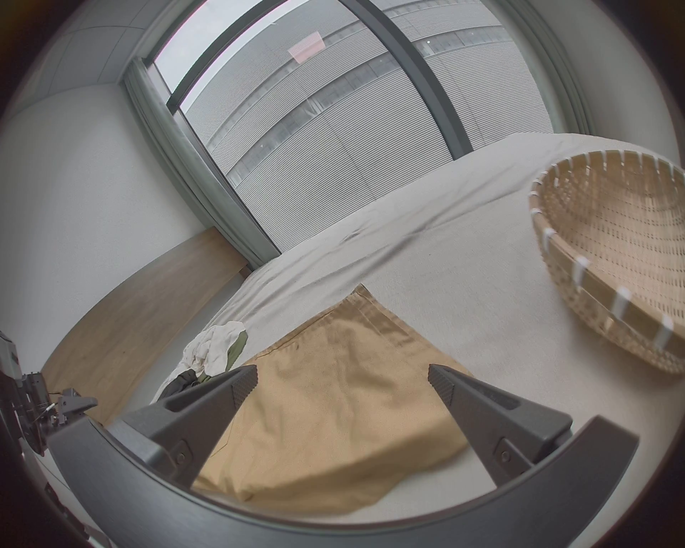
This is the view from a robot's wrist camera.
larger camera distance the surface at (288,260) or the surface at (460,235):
surface at (288,260)
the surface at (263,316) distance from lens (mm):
482
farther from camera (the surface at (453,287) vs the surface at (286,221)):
surface at (286,221)
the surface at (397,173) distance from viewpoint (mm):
973
